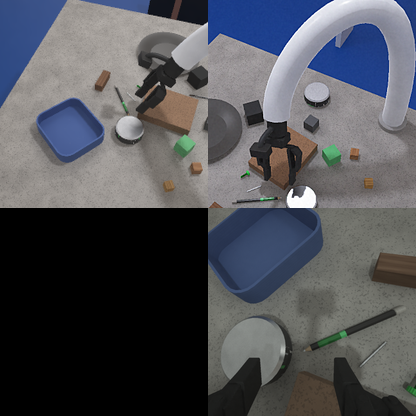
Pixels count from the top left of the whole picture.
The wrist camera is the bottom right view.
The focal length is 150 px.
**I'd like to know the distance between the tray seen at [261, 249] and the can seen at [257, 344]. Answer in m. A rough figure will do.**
About 0.18 m

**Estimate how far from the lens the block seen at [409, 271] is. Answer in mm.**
About 173 mm

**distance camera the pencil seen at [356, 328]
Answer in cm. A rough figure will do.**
About 18 cm

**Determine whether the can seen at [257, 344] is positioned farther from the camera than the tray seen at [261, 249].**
No

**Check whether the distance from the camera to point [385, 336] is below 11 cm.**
No

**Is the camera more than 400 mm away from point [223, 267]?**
No

